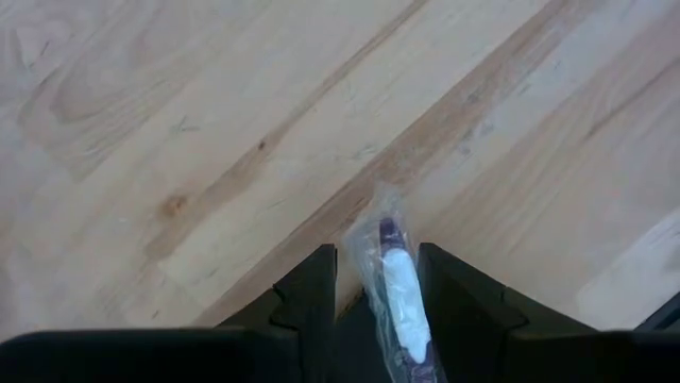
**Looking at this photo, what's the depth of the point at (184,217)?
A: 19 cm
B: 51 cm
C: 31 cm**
A

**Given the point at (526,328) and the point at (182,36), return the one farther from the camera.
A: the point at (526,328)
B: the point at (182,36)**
B

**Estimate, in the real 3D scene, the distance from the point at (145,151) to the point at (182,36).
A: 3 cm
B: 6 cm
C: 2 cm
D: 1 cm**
B

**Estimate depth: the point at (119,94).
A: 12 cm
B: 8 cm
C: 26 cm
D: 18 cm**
D

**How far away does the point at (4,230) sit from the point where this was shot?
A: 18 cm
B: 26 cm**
A

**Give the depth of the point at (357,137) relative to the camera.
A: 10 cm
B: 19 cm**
B

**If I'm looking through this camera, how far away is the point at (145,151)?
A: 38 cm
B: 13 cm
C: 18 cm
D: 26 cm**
C

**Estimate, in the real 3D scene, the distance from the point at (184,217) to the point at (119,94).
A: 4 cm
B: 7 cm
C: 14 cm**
B

